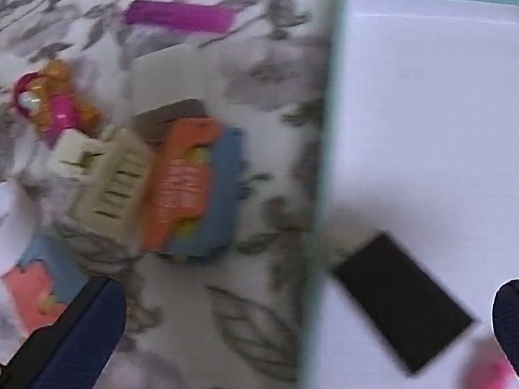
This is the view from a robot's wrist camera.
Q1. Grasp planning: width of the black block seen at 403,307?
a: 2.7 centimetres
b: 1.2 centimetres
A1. a

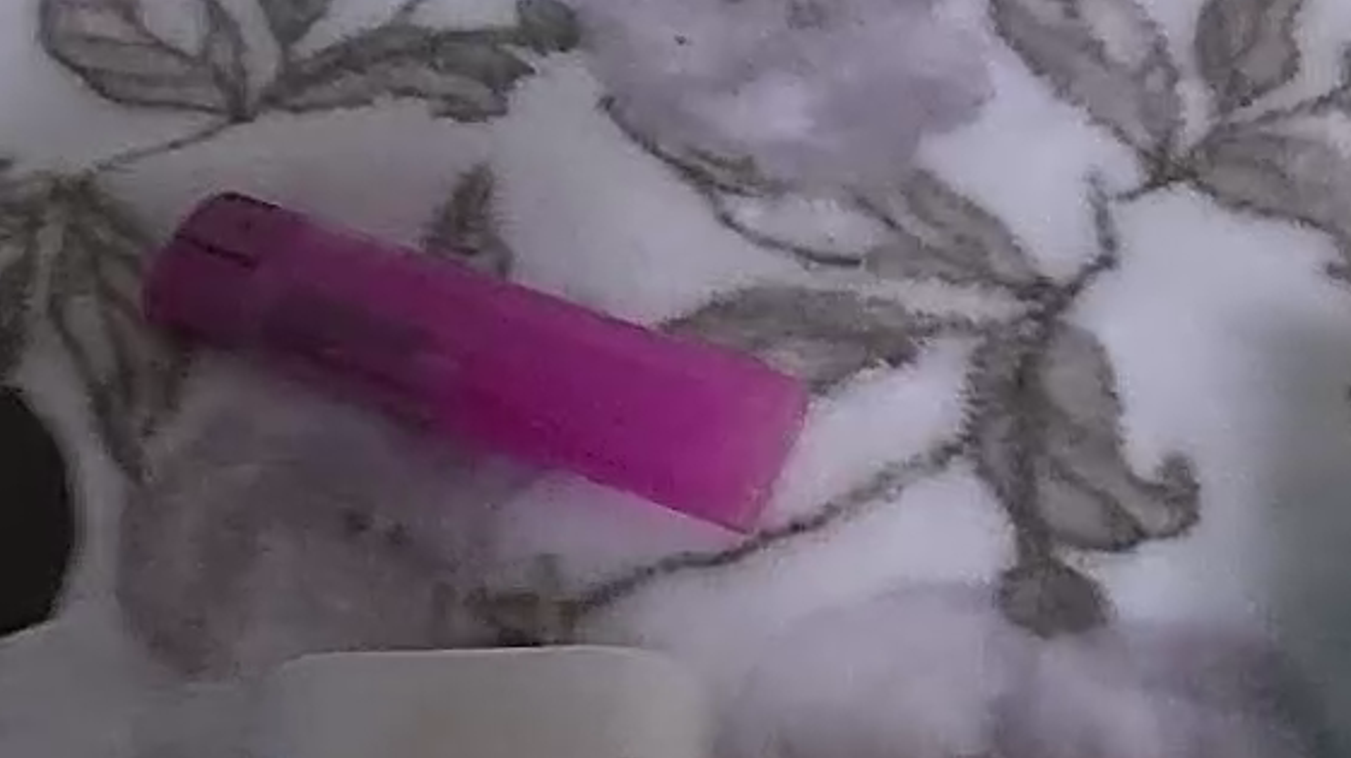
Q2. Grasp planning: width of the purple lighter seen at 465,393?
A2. 2.0 centimetres

